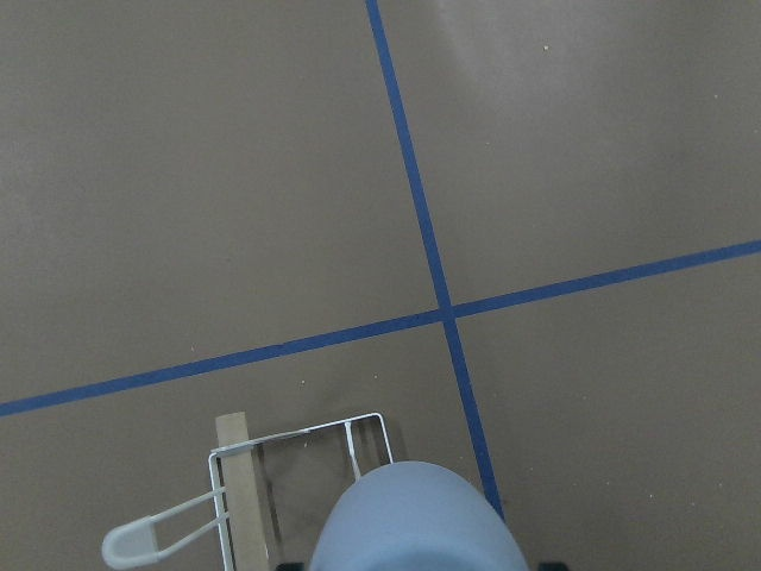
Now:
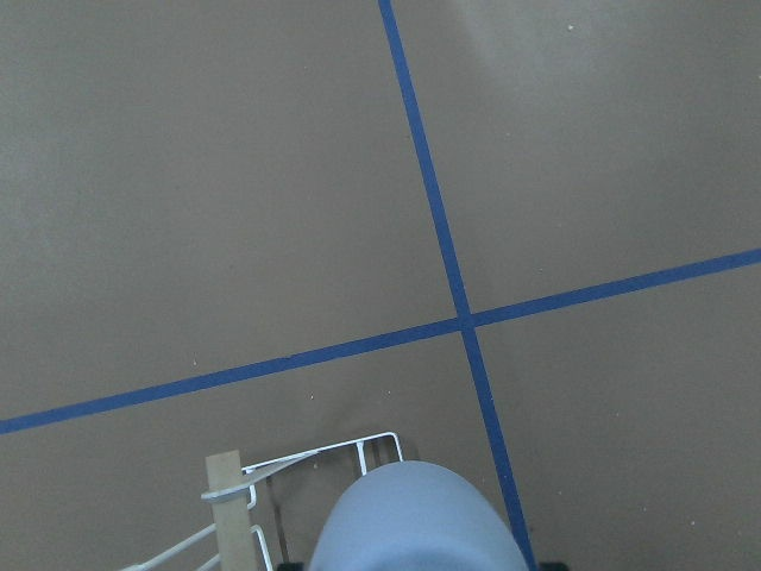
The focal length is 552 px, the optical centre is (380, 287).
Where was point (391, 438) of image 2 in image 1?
[377, 418]
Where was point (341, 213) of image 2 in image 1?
[332, 211]
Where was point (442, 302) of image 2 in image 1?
[425, 295]
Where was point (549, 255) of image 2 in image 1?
[523, 252]
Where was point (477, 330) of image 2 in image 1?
[457, 320]
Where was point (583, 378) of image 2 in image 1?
[553, 365]
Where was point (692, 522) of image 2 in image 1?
[651, 496]
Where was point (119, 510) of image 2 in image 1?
[118, 488]
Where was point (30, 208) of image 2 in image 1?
[34, 202]
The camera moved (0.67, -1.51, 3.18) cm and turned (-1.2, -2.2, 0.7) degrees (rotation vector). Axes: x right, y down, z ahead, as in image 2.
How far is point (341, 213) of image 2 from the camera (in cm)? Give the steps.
In image 1: (332, 211)
Lens distortion: small
Corrected for the turn = (332, 211) rotated by (1.2, 2.2, -0.7) degrees = (352, 200)
Parallax in y = 200 − 213 = -13 px
Pixels from centre = 200 − 287 = -87 px
Depth = (focal length × move down − pixels from centre × move ahead) / parallax = (552 × (-1.51) − (-87) × 3.18) / (-13) = (-833.52 − (-276.66)) / (-13) = -556.86 / (-13) = 42.8 cm
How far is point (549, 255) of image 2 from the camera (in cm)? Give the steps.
In image 1: (523, 252)
Lens distortion: small
Corrected for the turn = (523, 252) rotated by (1.2, 2.2, -0.7) degrees = (546, 238)
Parallax in y = 238 − 255 = -17 px
Pixels from centre = 238 − 287 = -49 px
Depth = (focal length × move down − pixels from centre × move ahead) / parallax = (552 × (-1.51) − (-49) × 3.18) / (-17) = (-833.52 − (-155.82)) / (-17) = -677.7 / (-17) = 39.9 cm
